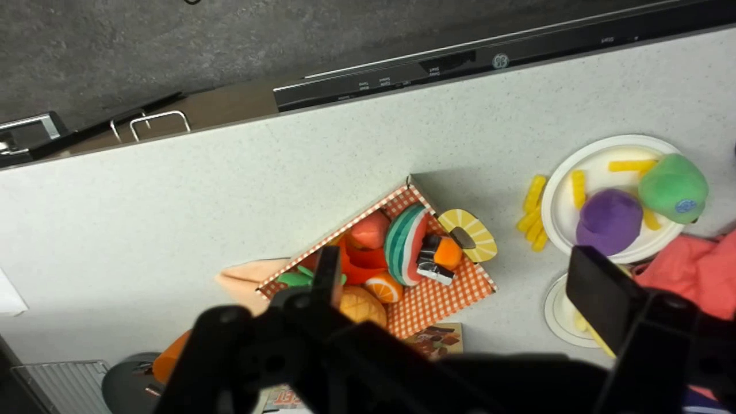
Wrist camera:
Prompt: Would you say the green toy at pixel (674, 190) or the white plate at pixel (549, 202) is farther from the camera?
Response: The white plate

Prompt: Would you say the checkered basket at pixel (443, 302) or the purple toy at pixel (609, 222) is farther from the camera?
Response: The checkered basket

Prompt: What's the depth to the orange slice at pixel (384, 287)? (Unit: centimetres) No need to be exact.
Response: ~61 cm

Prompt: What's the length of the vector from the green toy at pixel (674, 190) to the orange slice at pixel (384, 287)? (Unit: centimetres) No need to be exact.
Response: ~37 cm

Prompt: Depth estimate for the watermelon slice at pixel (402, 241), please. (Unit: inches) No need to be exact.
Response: ~22 in

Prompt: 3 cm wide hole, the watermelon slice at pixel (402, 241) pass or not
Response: No

